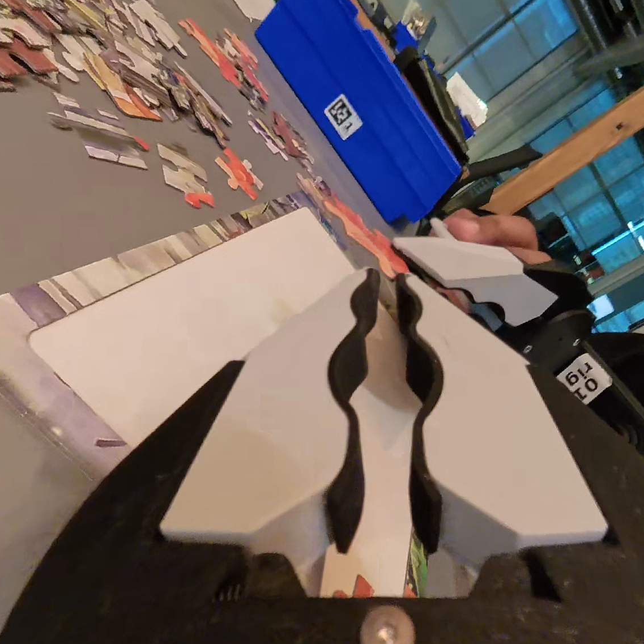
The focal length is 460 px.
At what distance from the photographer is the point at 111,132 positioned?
24.4cm

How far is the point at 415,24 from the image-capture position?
2.321m

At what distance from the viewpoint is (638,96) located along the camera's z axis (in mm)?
2304

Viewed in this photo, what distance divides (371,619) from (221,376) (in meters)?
0.057

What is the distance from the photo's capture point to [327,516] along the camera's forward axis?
0.229 feet

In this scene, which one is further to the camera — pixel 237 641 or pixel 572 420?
pixel 572 420

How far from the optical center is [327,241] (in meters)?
0.385

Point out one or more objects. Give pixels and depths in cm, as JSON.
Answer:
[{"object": "blue bin", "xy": [357, 110], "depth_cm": 53.0}]

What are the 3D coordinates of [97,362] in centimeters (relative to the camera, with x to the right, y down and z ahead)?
(-7.3, 1.4, 17.0)

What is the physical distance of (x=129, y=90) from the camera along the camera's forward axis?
27.4cm

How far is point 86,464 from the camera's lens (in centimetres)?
14.8

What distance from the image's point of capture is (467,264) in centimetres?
18.3

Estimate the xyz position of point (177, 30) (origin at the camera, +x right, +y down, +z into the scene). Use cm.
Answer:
(-10.5, -22.4, 37.6)

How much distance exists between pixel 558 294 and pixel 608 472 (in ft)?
0.557

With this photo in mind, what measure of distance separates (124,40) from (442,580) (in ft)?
1.180

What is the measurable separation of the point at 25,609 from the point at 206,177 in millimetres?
262
